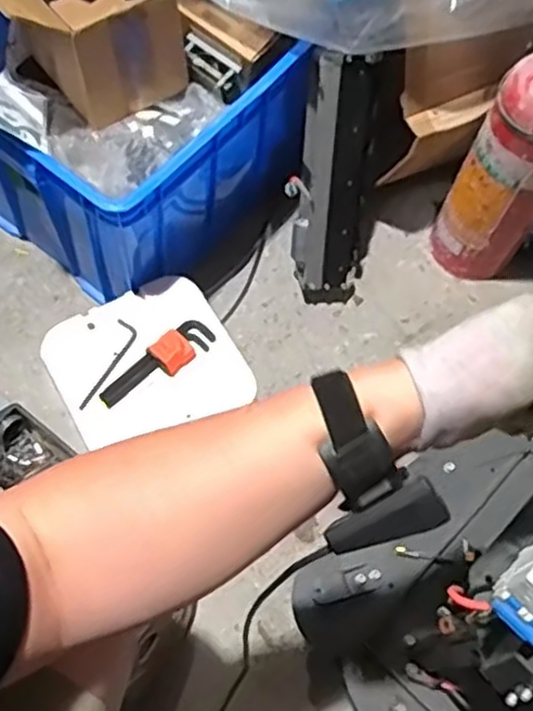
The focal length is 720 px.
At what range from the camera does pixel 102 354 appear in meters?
0.978

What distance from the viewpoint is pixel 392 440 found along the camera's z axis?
0.402 metres

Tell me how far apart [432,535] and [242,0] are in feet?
2.442

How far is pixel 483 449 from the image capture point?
2.995 ft

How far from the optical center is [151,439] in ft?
1.348

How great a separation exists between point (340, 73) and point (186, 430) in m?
0.711

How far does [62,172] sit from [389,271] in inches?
21.80

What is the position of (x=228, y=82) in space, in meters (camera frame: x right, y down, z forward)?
(-0.057, -0.390, 1.030)

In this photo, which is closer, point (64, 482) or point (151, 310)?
point (64, 482)

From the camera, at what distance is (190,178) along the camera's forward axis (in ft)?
3.160

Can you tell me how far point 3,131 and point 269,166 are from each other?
0.432 m

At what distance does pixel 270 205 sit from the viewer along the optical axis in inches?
47.19

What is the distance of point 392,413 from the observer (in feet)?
1.299

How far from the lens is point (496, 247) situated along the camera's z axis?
1.123 meters

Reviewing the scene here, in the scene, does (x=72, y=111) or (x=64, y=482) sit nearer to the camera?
(x=64, y=482)

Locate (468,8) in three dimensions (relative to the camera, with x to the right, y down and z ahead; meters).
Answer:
(0.249, -0.431, 0.913)

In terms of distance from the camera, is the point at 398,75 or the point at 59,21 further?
the point at 398,75

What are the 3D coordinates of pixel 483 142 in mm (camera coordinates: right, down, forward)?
(297, -293, 1012)

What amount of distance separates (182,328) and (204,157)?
0.233m

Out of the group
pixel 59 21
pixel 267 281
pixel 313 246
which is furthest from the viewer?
pixel 267 281

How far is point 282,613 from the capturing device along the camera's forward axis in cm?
94.6

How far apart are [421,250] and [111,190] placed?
21.83 inches

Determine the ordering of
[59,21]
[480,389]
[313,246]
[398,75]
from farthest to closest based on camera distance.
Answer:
[313,246], [398,75], [59,21], [480,389]
